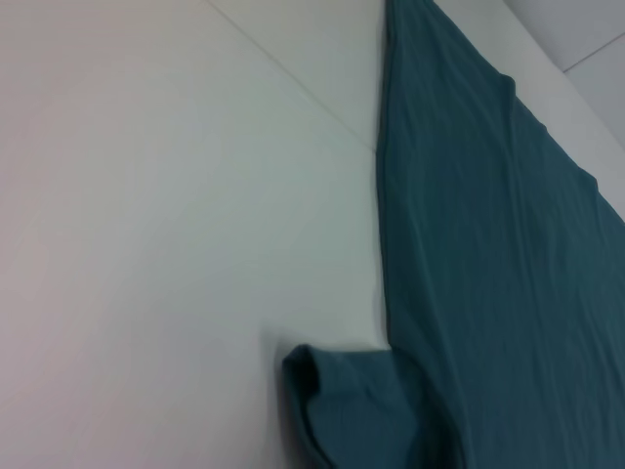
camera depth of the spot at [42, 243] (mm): 177
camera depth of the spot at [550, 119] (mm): 713
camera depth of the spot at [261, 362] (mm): 217
